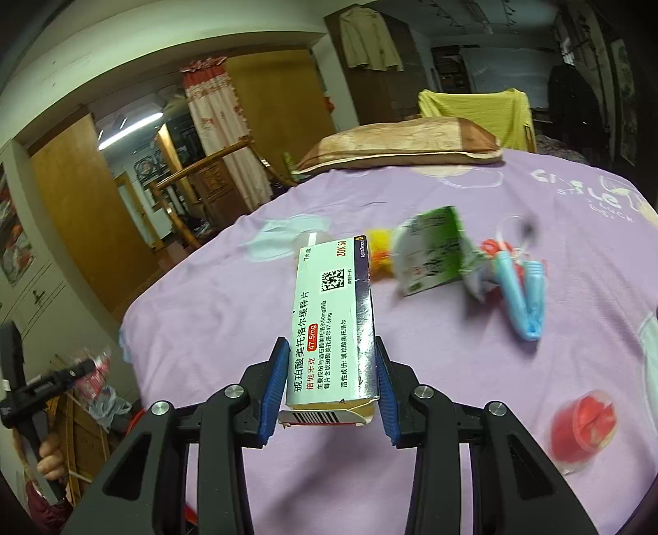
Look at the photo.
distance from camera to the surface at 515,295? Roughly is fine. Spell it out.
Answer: One hundred fifty-three millimetres.
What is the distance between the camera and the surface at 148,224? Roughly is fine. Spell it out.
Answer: Three thousand seven hundred seventy millimetres.
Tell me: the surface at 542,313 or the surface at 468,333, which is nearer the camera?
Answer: The surface at 542,313.
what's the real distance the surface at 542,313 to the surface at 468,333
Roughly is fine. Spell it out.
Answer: Sixty-six millimetres.
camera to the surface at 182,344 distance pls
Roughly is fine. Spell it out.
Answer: Two hundred sixty-four millimetres.
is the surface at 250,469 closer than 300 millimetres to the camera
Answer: Yes.
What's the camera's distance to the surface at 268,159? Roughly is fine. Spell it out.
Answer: One thousand nine hundred thirty-eight millimetres.
